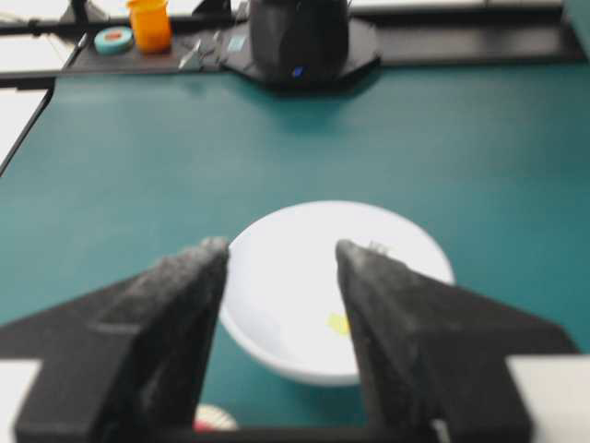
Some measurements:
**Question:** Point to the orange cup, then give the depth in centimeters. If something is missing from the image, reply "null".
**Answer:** [149, 24], 78.6cm

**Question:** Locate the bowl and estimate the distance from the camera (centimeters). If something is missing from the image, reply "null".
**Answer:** [304, 277], 44.1cm

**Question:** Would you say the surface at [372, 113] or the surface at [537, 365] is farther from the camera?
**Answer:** The surface at [372, 113].

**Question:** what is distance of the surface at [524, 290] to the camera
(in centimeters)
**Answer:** 45.0cm.

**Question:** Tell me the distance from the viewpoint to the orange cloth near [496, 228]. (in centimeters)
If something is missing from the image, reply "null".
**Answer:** null

